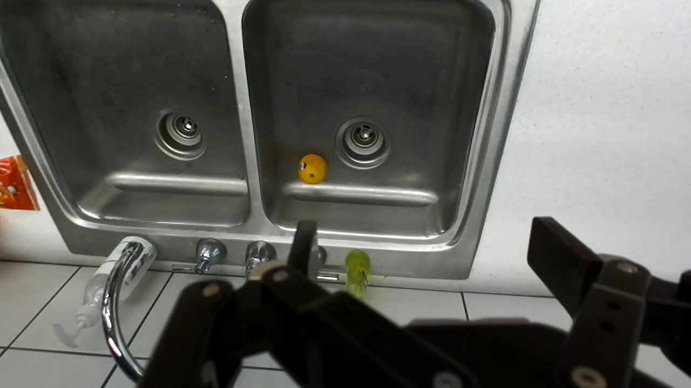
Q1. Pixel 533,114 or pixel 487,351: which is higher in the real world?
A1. Pixel 487,351

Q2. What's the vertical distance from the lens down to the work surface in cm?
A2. 58.6 centimetres

